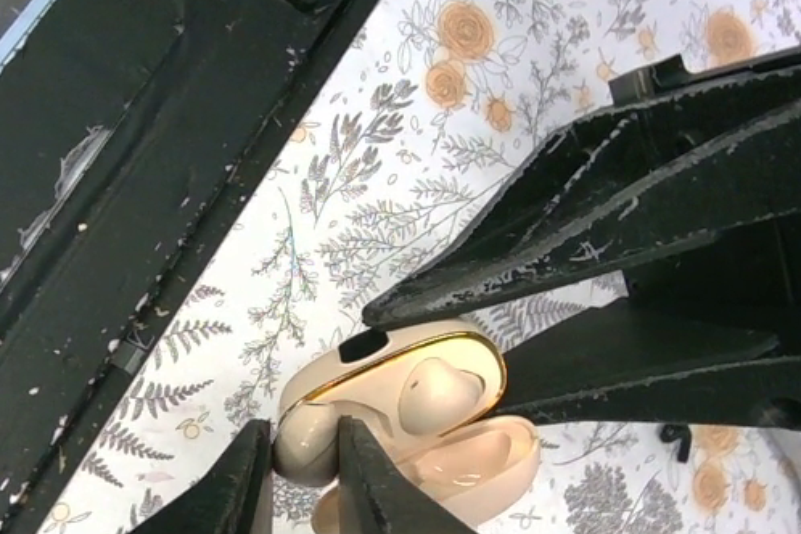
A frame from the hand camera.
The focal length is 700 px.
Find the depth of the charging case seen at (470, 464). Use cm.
15.0 centimetres
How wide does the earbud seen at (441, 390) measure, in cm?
1.6 centimetres
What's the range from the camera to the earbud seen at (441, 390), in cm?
14.8 centimetres
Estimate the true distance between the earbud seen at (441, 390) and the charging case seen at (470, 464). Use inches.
0.7 inches
